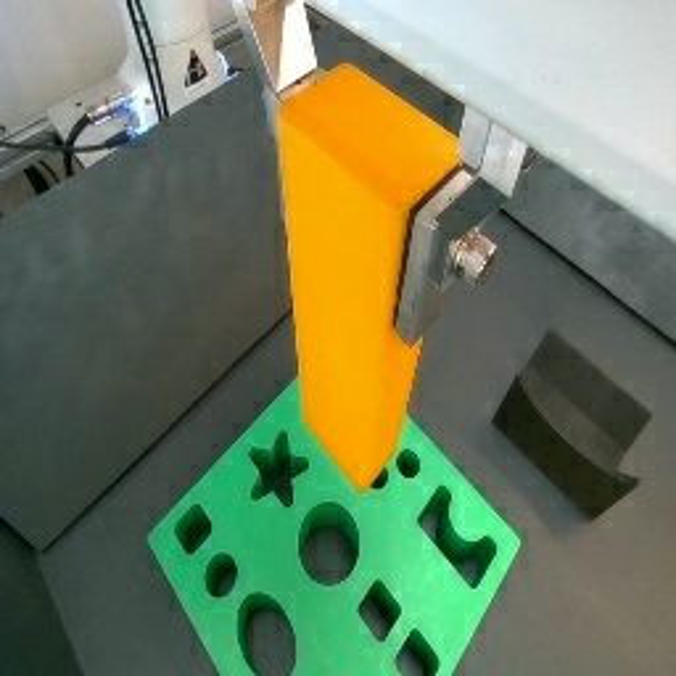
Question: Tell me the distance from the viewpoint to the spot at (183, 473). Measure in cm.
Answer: 42.6

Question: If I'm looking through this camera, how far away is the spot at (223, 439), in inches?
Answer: 17.5

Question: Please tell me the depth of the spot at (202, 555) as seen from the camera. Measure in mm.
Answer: 348

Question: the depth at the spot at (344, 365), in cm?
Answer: 17.2

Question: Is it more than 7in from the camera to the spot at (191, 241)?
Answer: yep

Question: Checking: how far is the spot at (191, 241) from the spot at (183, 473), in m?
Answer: 0.183

